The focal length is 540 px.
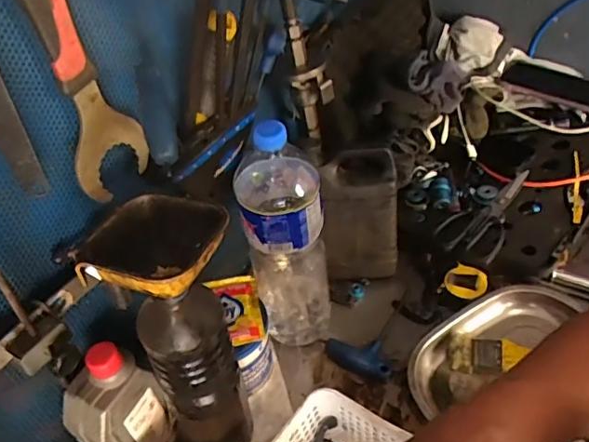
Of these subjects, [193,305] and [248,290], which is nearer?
[193,305]

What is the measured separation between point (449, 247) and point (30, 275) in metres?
0.501

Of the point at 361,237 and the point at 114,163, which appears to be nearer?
the point at 114,163

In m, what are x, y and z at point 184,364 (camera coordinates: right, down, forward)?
(-0.092, 0.120, 0.448)

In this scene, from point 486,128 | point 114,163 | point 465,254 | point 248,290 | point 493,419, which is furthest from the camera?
point 486,128

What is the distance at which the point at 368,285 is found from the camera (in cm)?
74.3

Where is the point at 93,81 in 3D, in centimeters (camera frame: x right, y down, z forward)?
(-16.0, -11.1, 42.7)

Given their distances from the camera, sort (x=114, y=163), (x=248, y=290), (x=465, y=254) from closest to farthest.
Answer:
(x=114, y=163), (x=248, y=290), (x=465, y=254)

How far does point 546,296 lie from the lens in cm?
65.1

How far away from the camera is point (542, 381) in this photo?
34.0 centimetres

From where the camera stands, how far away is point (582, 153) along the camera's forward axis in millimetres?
760

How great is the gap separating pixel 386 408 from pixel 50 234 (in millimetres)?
402

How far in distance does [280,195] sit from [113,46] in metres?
0.224

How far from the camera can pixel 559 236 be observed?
671 mm

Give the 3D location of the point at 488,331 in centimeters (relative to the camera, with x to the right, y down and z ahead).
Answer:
(23.6, 13.5, 65.9)

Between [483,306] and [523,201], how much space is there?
17.3 cm

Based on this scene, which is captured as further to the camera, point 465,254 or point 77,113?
point 465,254

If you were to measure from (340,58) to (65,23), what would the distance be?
38.9cm

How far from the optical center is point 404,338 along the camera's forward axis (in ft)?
2.248

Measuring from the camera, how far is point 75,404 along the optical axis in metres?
0.483

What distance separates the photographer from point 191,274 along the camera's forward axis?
372 millimetres

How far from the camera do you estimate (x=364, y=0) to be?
754 millimetres

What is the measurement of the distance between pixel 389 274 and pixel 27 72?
509 mm
